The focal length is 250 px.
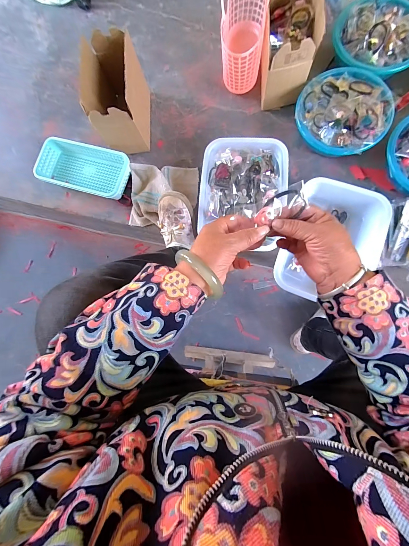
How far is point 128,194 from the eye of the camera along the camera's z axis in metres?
0.708

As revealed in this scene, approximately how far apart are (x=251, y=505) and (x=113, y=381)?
163 millimetres

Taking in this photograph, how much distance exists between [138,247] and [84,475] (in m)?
0.765

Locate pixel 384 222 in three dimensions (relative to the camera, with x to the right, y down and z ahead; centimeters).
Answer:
(42.9, -12.0, 59.3)

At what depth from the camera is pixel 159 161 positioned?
0.732 meters

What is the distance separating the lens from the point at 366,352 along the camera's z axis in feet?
0.975

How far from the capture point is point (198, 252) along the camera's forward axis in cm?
28.4

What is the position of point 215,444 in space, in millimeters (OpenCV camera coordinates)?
(9, 150, 217)

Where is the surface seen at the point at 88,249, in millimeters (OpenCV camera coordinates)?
(-429, -88, 918)

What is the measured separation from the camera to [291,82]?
633 mm

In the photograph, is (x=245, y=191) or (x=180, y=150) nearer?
(x=245, y=191)

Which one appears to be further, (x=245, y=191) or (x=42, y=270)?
(x=42, y=270)

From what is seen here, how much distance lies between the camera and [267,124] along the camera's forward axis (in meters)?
0.711

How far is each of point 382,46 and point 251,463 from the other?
0.920 metres

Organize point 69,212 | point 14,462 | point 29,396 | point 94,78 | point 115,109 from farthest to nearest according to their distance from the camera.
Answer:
point 69,212, point 94,78, point 115,109, point 29,396, point 14,462

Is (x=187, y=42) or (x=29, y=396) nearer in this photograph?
(x=29, y=396)

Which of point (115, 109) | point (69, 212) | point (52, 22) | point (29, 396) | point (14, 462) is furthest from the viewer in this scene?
point (52, 22)

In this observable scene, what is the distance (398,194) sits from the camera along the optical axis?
2.114 ft

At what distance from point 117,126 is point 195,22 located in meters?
0.490

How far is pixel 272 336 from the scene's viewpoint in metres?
0.822

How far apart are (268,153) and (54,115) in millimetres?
686

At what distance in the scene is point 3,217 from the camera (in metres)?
0.936

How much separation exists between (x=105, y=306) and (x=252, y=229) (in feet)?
0.650
